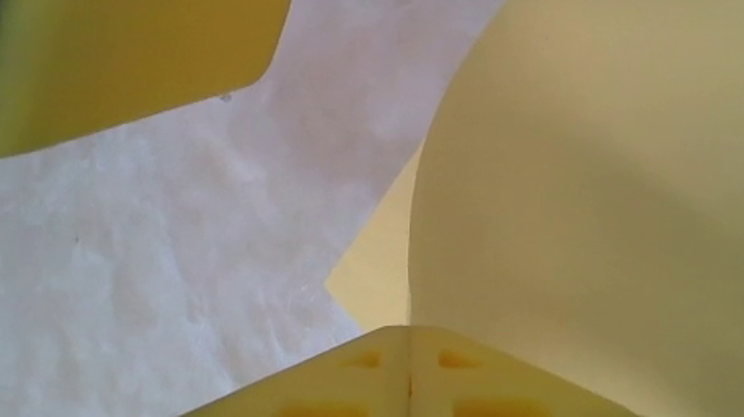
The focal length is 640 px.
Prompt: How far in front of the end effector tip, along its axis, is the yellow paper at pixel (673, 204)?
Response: The approach-axis offset between the TCP and the yellow paper at pixel (673, 204) is 4.1cm.

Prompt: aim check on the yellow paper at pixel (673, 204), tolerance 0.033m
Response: No

